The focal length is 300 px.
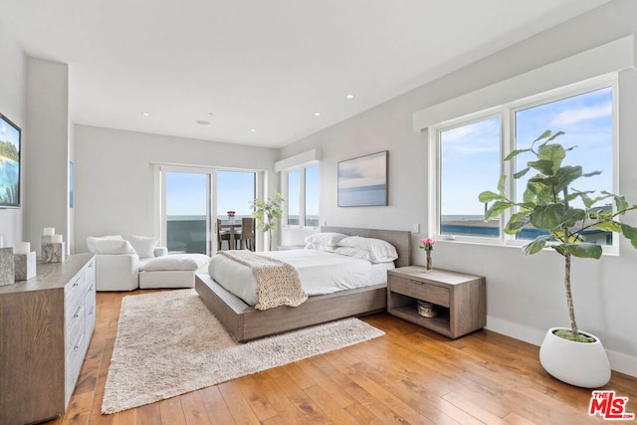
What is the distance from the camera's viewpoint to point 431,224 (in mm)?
3473

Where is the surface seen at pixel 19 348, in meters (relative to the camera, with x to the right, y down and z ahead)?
(-1.59, 0.72, 1.60)

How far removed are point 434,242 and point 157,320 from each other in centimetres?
305

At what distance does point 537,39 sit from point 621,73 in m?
0.70

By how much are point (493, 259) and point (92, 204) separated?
601 centimetres

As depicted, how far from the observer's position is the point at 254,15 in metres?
2.28

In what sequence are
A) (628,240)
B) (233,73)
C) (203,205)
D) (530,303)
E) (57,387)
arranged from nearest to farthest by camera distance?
(57,387)
(628,240)
(530,303)
(233,73)
(203,205)

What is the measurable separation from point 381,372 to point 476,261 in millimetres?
1569

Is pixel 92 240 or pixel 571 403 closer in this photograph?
pixel 571 403

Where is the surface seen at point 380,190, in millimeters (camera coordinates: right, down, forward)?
(850, -299, 4109)

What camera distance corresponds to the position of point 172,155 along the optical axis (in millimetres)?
5805

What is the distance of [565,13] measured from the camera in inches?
89.5

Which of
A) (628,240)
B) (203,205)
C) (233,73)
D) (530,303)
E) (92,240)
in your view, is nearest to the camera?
(628,240)

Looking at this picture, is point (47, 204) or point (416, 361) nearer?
point (416, 361)

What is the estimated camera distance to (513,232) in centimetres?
234

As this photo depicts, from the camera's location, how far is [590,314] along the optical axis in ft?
7.48

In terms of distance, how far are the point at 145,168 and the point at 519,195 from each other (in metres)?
5.79

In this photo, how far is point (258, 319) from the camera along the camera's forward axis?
2650 millimetres

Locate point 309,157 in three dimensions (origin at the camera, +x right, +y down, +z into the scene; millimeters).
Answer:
(-173, -1001, 5504)

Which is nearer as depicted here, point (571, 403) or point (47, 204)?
point (571, 403)

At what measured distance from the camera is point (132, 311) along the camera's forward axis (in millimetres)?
3490

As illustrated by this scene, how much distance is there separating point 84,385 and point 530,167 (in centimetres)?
345

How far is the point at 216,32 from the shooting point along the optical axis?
249 centimetres
